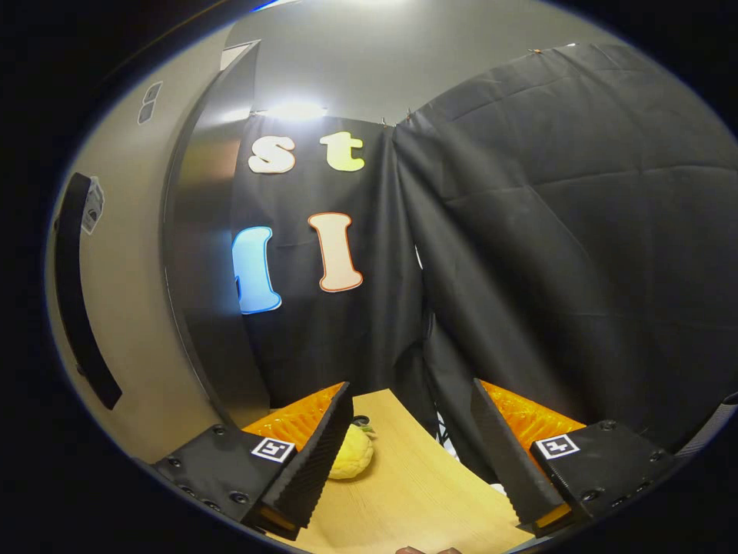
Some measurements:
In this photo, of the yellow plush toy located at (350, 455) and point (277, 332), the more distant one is point (277, 332).
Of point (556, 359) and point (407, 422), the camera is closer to point (556, 359).
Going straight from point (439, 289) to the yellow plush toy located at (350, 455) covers 650 mm.
